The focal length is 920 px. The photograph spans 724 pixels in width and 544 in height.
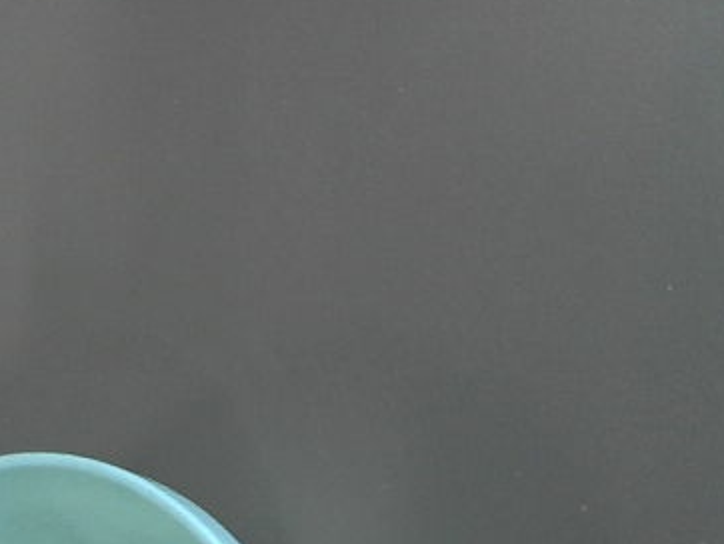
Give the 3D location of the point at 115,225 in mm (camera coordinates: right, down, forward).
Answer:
(-76, -15, 281)

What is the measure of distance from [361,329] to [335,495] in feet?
0.151

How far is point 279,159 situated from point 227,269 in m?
0.036

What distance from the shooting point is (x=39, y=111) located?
29.3 cm

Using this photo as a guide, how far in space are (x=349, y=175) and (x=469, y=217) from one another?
3.7 centimetres

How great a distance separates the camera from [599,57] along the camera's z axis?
0.255 metres

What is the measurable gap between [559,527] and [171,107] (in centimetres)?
16.4

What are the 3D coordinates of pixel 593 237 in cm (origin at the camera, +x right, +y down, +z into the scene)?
(6.0, -0.9, 24.9)

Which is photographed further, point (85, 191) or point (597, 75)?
point (85, 191)

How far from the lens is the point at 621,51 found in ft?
0.831

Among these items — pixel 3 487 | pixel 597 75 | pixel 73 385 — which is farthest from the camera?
pixel 73 385

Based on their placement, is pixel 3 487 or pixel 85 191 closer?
pixel 3 487

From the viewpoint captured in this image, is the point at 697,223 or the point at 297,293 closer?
the point at 697,223

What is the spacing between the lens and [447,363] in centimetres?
25.3

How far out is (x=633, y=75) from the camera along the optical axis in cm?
25.2

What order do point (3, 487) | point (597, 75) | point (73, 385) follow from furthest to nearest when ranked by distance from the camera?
point (73, 385)
point (597, 75)
point (3, 487)

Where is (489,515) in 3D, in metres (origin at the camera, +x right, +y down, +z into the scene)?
(0.033, 0.063, 0.245)

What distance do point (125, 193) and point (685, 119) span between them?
0.530ft

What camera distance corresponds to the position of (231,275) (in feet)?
0.886

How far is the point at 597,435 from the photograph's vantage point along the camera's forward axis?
242mm

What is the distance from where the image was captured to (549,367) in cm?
24.7

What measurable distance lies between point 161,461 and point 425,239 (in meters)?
0.100

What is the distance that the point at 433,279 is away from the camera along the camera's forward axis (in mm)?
257
